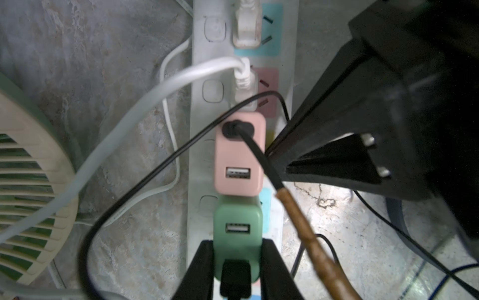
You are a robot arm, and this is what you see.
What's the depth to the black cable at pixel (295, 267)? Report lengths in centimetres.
Roughly 16.2 cm.
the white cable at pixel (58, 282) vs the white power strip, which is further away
The white cable.
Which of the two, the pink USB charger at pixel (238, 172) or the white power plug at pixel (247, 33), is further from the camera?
The white power plug.
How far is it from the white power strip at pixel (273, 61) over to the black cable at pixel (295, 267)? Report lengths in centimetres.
Roughly 17.3 cm.
